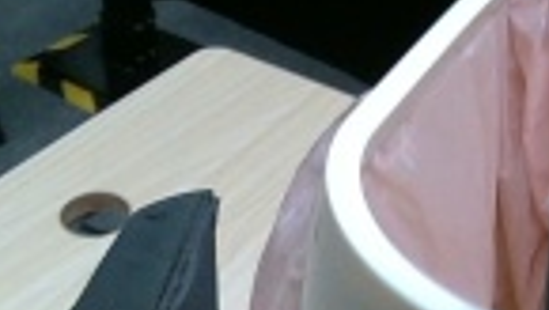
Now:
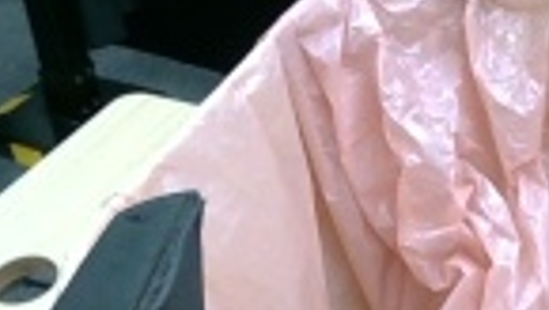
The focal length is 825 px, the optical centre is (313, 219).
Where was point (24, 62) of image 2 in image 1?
[85, 2]
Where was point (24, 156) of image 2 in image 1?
[75, 96]
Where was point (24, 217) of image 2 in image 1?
[101, 153]
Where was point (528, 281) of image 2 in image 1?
out of view
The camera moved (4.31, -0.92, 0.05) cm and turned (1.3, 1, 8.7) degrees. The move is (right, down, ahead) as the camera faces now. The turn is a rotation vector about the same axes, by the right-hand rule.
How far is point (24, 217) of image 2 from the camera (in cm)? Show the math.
In image 1: (101, 153)
Lens distortion: small
With the camera's turn undone = (101, 153) rotated by (-1.3, -1, -8.7) degrees = (80, 205)
Shift in x = 80 - 24 = 56 px
Pixels from centre = 80 - 313 = -233 px
Depth = (focal length · move right - pixels from centre · move ahead) / shift = (825 · 4.31 - (-233) · 0.05) / 56 = (3555.75 - (-11.65)) / 56 = 3567.4 / 56 = 63.7 cm
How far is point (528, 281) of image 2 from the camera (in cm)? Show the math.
In image 1: out of view, so can't triangulate
Depth ≈ 22.7 cm
